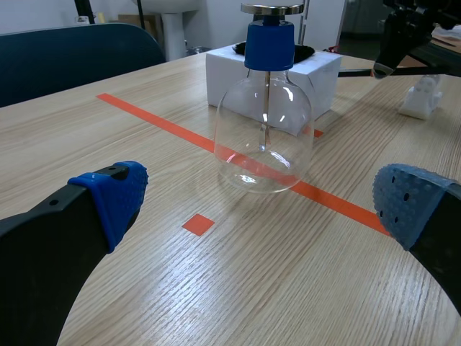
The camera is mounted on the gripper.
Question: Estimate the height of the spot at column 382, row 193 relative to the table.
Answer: 11.3 cm

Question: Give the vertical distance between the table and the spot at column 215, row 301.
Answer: 0.0 cm

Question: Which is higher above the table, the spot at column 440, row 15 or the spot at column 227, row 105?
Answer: The spot at column 440, row 15

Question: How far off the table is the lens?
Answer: 17.6 cm

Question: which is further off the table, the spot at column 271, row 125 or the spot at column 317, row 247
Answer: The spot at column 271, row 125

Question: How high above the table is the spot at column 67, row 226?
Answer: 12.2 cm

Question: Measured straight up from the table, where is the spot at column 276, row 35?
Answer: 13.6 cm

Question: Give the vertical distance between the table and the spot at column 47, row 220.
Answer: 12.8 cm

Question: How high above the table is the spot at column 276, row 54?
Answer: 12.3 cm

